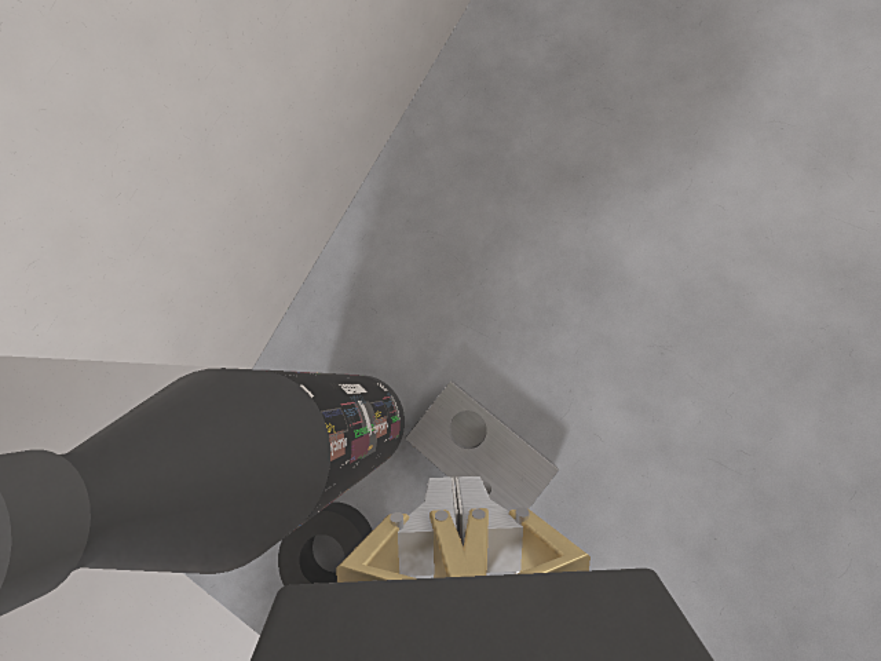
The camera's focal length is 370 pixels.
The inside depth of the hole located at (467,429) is 0.4 in.
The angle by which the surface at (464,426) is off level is 0°.
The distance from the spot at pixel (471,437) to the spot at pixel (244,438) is 6.7 in.
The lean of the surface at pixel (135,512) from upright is 27°.
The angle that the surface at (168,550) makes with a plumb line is 27°.
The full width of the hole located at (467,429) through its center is 1.0 in.
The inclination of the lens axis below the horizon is 79°.
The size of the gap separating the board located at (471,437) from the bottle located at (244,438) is 0.2 in.
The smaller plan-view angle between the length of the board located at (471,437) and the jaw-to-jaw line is 41°.
